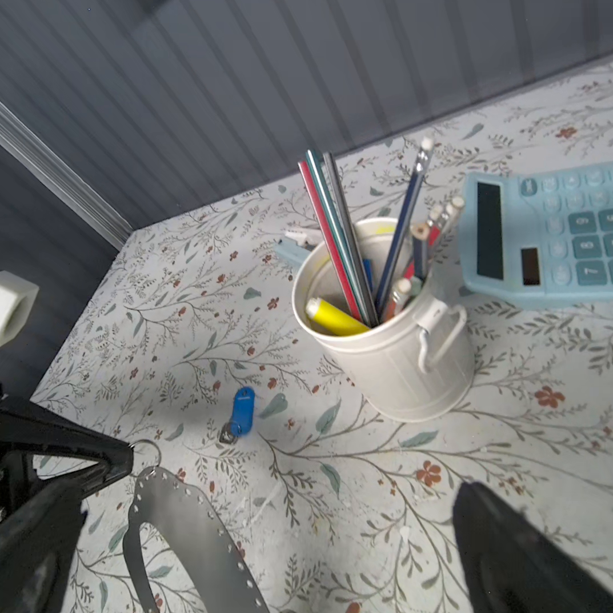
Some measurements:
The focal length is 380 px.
How long is a straight line from the fingertips to the pale blue calculator? It's 308 mm.
